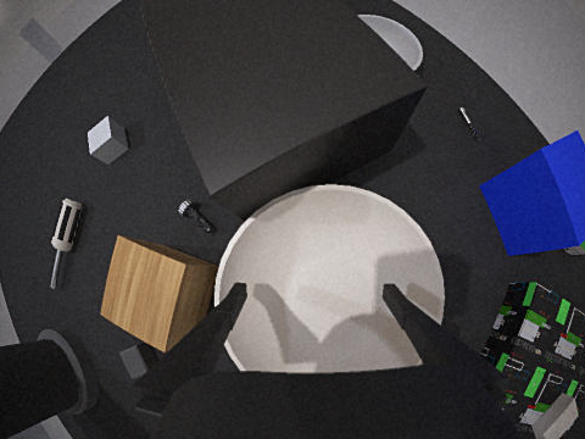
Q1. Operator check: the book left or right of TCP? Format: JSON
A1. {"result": "right"}

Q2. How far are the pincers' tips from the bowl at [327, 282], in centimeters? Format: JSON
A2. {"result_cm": 3.0}

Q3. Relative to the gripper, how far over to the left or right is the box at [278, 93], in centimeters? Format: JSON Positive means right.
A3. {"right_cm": -1.8}

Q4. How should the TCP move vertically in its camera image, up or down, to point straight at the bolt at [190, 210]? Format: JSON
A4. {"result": "up"}

